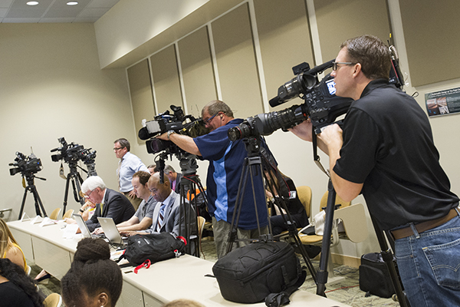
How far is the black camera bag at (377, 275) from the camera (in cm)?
286.9
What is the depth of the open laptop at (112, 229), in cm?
284.8
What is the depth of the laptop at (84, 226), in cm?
311.9
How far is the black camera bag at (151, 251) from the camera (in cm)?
228.8
